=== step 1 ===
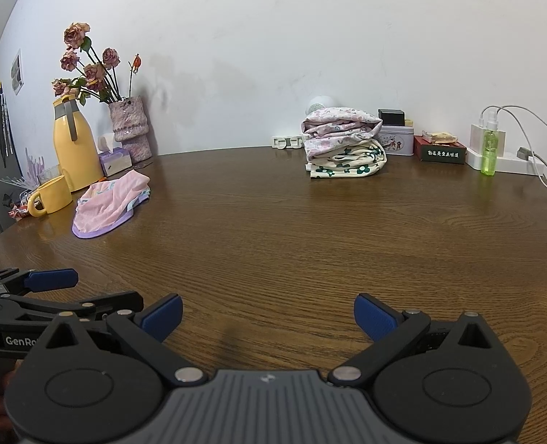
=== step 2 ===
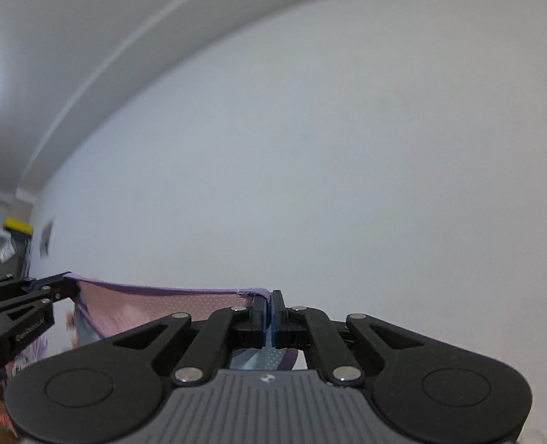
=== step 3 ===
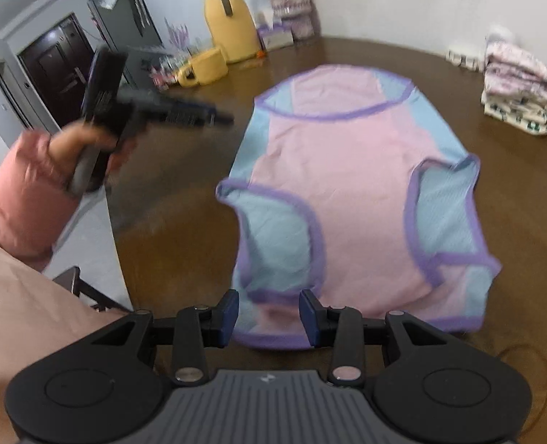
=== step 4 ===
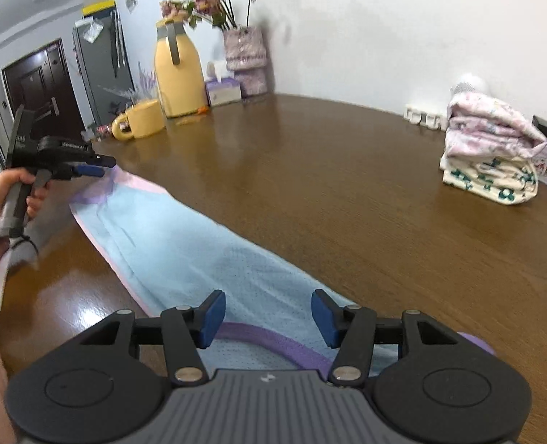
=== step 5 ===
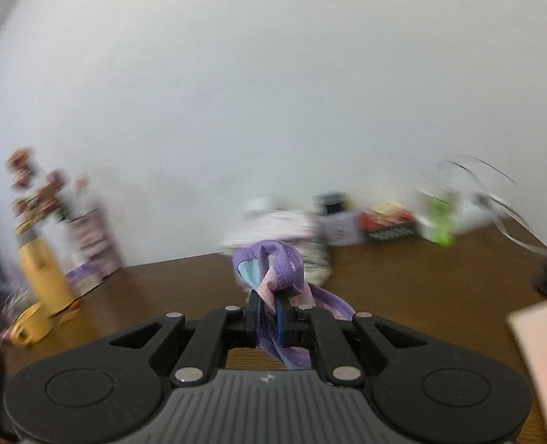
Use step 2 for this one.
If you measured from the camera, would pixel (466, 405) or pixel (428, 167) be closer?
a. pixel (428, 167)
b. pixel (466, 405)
b
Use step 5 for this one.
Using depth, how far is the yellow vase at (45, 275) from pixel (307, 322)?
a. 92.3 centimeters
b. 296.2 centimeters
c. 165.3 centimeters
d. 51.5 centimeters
a
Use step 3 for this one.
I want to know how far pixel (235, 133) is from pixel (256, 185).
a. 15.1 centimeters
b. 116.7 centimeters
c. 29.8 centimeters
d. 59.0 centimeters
a
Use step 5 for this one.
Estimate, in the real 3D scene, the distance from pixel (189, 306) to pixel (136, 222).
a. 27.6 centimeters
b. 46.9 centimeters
b
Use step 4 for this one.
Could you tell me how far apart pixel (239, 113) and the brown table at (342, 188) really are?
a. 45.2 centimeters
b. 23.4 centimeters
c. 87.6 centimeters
a
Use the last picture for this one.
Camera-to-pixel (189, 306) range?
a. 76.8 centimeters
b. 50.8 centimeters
b
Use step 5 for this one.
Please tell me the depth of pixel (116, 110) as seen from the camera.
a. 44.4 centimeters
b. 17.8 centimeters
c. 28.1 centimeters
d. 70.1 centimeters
d
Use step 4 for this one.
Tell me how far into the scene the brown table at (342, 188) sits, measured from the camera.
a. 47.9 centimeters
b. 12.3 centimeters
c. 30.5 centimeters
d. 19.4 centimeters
c
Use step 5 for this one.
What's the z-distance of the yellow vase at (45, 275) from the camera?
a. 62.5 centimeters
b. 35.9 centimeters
a
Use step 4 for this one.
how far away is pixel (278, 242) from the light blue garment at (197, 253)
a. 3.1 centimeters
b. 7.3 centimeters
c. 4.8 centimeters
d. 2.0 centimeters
b
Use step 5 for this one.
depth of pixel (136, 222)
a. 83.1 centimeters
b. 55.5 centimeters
a
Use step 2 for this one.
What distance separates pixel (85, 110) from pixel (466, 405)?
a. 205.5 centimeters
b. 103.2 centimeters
a
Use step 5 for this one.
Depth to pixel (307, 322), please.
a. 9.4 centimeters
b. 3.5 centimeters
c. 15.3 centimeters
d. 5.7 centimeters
a
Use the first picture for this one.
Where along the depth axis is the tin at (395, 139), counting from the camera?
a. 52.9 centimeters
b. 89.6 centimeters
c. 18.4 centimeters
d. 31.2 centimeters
a
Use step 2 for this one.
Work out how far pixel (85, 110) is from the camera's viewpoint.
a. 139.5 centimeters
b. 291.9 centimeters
a
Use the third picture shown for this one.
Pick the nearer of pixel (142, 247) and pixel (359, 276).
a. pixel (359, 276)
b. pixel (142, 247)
a
